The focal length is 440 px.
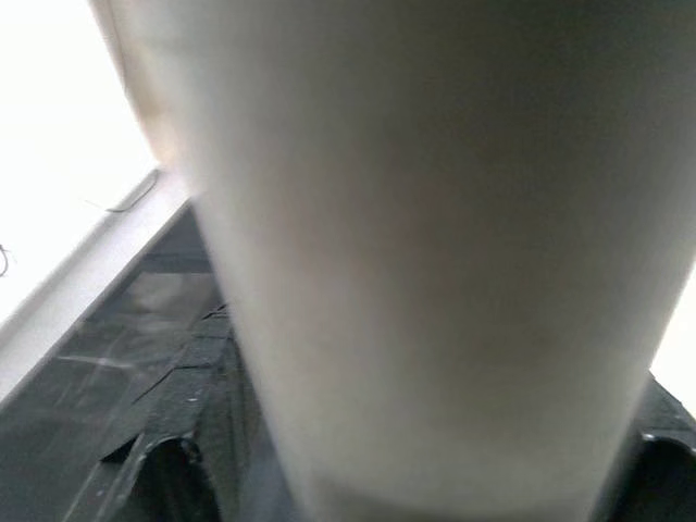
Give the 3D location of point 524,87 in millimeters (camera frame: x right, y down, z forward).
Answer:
(11, -11, 28)

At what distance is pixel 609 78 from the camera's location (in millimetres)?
29

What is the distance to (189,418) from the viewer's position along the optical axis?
2.33 inches

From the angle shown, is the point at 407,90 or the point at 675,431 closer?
the point at 407,90

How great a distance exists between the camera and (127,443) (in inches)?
2.32

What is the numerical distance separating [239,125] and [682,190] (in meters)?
0.039

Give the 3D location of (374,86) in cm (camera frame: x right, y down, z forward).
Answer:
(0.2, -1.1, 2.9)

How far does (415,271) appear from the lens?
3.4cm

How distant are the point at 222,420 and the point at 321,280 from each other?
0.127ft

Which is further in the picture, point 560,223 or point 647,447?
point 647,447

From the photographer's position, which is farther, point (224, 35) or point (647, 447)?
point (647, 447)

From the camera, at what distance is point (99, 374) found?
9.72 inches

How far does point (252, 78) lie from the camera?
32mm

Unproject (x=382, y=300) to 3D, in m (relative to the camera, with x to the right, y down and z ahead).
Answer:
(0.003, 0.004, 0.036)

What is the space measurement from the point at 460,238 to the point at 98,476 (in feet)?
0.188

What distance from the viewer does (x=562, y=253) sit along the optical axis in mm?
34

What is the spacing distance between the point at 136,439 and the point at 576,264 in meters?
0.058

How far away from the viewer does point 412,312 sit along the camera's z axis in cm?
3.6

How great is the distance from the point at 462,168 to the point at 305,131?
0.46 inches

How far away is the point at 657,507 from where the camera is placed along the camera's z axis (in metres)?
0.060
